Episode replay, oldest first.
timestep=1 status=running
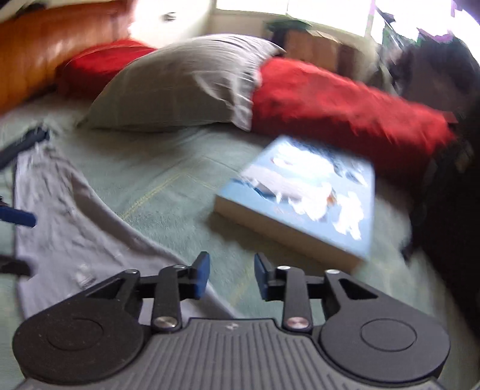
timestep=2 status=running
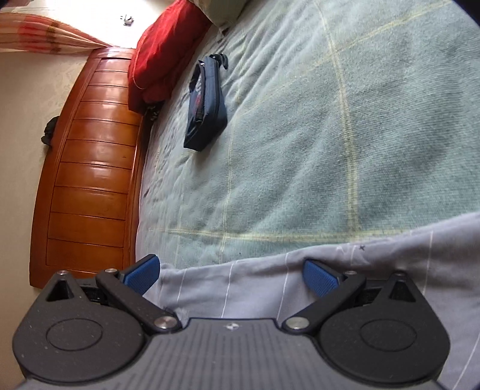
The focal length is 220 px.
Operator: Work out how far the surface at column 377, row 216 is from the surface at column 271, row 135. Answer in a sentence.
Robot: The straight-line distance between the surface at column 377, row 216 and the surface at column 271, row 135 is 13 cm.
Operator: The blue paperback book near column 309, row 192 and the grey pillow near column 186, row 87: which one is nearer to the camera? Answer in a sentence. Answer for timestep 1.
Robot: Of the blue paperback book near column 309, row 192 and the grey pillow near column 186, row 87, the lower depth value goes to the blue paperback book.
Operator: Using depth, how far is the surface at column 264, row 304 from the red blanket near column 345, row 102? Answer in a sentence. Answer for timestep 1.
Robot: The segment joining the surface at column 264, row 304 and the red blanket near column 345, row 102 has a length of 50 cm.
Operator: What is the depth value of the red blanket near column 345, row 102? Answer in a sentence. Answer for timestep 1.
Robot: Judging by eye, the red blanket near column 345, row 102 is 45 cm from the camera.
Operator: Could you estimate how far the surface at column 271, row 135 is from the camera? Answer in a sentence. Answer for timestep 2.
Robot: The surface at column 271, row 135 lies at roughly 21 cm from the camera.
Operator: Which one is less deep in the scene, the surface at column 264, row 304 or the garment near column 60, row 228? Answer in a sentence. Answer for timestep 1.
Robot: Checking the surface at column 264, row 304 against the garment near column 60, row 228, the one with less depth is the surface at column 264, row 304.
